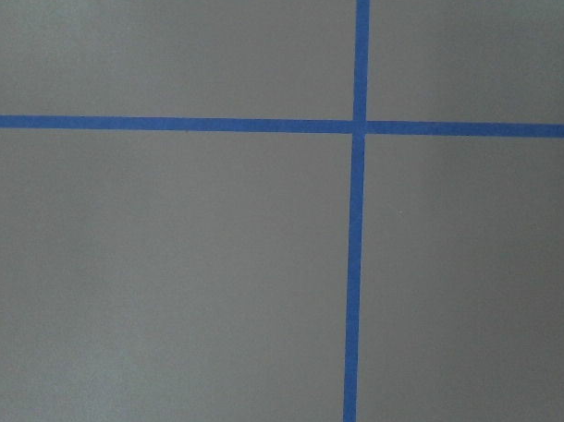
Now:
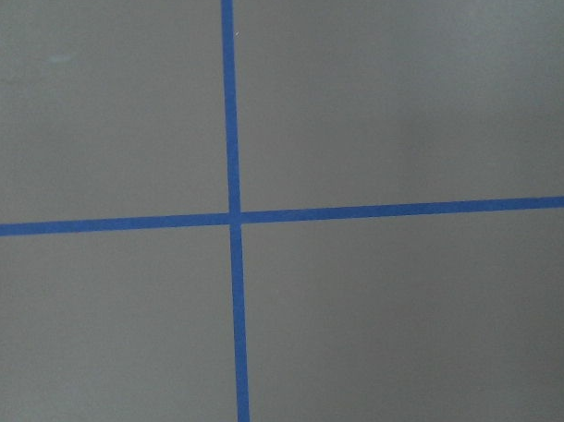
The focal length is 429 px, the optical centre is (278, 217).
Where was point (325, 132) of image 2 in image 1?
[473, 34]
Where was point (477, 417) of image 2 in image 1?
out of view
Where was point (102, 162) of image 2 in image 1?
[218, 55]
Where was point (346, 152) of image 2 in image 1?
[495, 59]
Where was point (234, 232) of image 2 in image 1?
[357, 142]
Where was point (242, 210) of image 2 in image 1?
[368, 118]
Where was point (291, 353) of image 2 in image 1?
[408, 281]
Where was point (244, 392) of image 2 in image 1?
[352, 318]
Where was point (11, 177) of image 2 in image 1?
[123, 67]
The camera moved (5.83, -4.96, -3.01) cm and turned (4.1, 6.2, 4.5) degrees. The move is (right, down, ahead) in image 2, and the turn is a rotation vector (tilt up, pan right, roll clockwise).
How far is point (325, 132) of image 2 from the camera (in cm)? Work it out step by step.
In image 1: (473, 34)
Lens distortion: small
With the camera's turn undone = (473, 34) rotated by (-4.1, -6.2, -4.5) degrees = (402, 64)
Disparity in x = 402 − 325 = 77 px
Pixels from centre = 402 − 278 = 124 px
Depth = (focal length × move right − pixels from centre × move ahead) / disparity = (429 × 5.83 − 124 × (-3.01)) / 77 = (2501.07 − (-373.24)) / 77 = 2874.31 / 77 = 37.3 cm
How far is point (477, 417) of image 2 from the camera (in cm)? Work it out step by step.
In image 1: out of view, so can't triangulate
Depth by eye ≈ 37.8 cm
